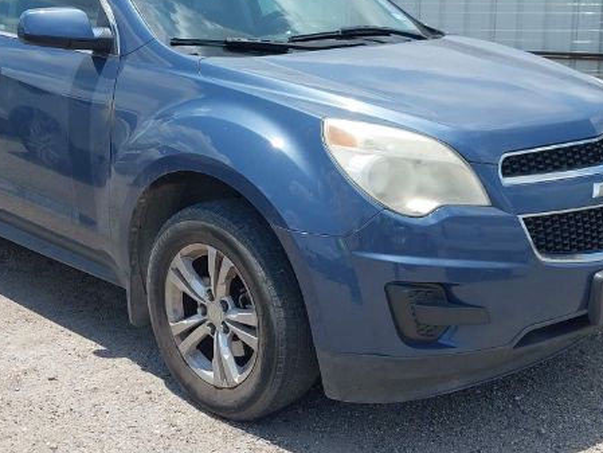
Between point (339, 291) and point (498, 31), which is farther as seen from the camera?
point (498, 31)

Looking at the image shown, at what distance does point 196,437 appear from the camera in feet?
11.2

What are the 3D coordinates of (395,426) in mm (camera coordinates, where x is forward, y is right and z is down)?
(3519, 346, 735)

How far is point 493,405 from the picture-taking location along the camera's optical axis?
144 inches

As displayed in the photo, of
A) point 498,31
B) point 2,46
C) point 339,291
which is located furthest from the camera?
point 498,31

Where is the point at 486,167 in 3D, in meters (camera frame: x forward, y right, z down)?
(3.03, 0.60, -0.19)

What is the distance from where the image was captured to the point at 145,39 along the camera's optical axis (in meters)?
3.66

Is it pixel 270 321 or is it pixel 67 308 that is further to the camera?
pixel 67 308

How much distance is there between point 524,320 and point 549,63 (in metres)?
1.57

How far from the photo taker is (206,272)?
11.6ft

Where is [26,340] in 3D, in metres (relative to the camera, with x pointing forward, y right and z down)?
(4.29, -1.25, 0.51)

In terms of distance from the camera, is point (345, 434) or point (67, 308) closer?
point (345, 434)

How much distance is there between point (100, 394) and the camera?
375 centimetres

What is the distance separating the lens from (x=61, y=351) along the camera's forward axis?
4159 millimetres

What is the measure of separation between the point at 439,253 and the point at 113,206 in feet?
4.71

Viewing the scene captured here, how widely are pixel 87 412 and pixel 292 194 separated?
1.25m

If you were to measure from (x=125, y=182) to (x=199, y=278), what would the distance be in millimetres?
489

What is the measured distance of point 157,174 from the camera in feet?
11.5

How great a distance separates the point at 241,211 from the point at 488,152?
88cm

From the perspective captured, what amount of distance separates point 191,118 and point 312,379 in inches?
40.2

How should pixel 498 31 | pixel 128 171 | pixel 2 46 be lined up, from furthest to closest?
pixel 498 31, pixel 2 46, pixel 128 171

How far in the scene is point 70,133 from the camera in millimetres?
3904

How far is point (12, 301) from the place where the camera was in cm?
479
